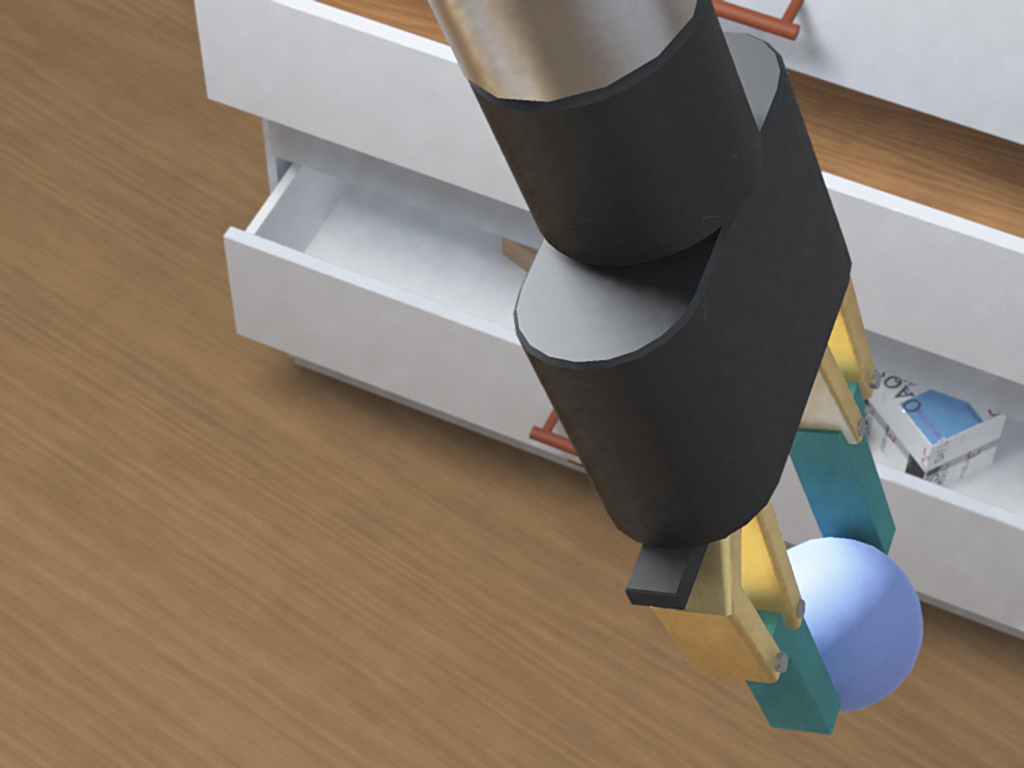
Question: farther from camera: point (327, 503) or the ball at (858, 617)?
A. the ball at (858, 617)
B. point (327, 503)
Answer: B

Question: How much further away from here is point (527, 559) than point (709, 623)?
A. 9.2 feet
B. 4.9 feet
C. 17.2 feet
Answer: B

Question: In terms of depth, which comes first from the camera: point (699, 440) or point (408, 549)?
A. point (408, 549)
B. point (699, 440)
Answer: B

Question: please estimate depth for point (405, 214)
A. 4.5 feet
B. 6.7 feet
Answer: B

